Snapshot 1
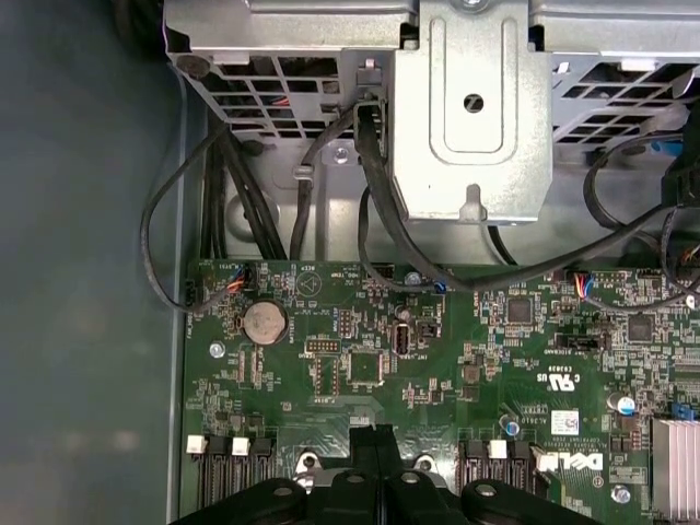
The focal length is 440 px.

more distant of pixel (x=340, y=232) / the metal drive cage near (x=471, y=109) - pixel (x=340, y=232)
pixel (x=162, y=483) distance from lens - 7.7 in
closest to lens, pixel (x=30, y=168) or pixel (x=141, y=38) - pixel (x=30, y=168)
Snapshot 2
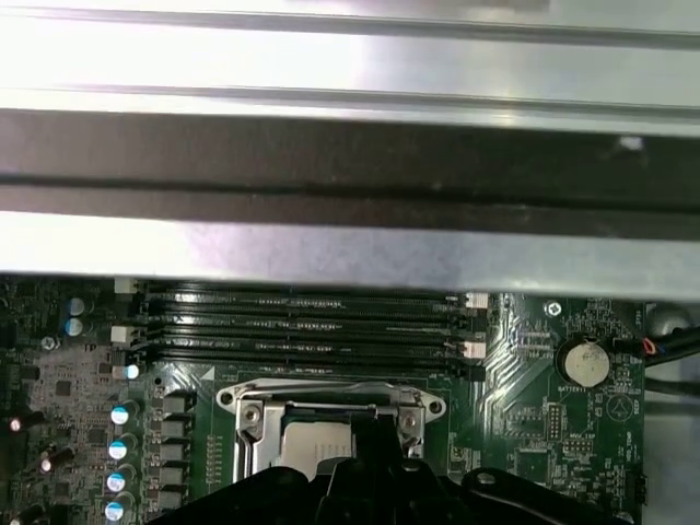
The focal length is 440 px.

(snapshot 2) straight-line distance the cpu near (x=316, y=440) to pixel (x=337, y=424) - 0.4 in
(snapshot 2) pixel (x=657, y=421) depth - 8.3 in
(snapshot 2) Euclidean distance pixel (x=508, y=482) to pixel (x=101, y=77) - 10.1 in
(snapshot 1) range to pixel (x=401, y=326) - 7.8 in
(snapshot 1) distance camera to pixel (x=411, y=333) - 8.0 in
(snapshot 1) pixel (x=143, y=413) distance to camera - 7.1 in
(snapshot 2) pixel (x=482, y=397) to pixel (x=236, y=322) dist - 4.6 in
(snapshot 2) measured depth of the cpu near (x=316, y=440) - 7.4 in
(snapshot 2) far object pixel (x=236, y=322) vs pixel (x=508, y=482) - pixel (x=236, y=322)
